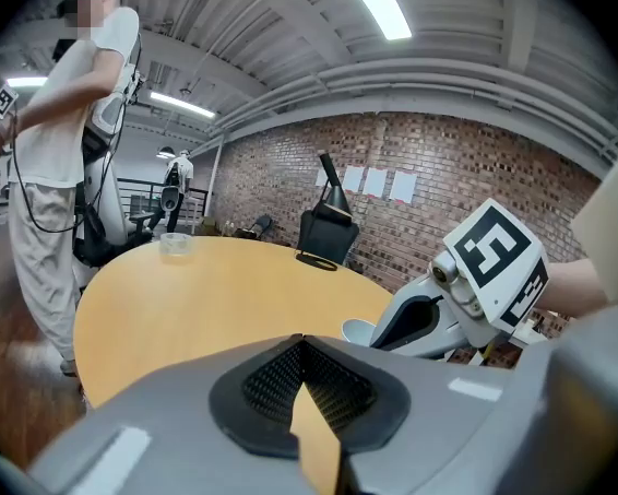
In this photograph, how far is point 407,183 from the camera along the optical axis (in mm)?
1438

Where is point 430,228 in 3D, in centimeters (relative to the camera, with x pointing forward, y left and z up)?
(132.6, -111.3, 18.0)

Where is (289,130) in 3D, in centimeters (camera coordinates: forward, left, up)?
(240.3, 29.6, 192.9)

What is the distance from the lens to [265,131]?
2.769 m

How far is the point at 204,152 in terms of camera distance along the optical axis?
4.118 m

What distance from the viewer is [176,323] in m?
0.214

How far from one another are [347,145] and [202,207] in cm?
388.0

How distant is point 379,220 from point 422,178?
1.918 ft

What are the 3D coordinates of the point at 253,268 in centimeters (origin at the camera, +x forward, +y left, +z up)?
(55.0, 19.1, -7.1)

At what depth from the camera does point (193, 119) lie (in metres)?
3.045

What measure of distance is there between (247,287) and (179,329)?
209mm

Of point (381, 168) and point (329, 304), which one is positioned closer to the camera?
point (329, 304)

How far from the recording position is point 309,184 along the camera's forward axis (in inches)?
85.10

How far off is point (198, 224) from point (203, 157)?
7.484ft

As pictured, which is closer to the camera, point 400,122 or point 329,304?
point 329,304

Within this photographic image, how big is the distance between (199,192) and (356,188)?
3948 millimetres

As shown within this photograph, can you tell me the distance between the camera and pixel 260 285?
0.443 m

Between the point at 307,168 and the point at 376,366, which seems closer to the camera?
the point at 376,366

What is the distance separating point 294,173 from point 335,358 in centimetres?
254.4

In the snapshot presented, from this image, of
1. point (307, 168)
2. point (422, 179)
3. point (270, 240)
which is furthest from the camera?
point (270, 240)

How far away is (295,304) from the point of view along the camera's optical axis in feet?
1.320

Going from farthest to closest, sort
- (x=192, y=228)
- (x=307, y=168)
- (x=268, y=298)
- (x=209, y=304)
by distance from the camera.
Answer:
(x=192, y=228) → (x=307, y=168) → (x=268, y=298) → (x=209, y=304)

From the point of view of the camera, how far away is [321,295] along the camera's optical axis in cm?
49.3
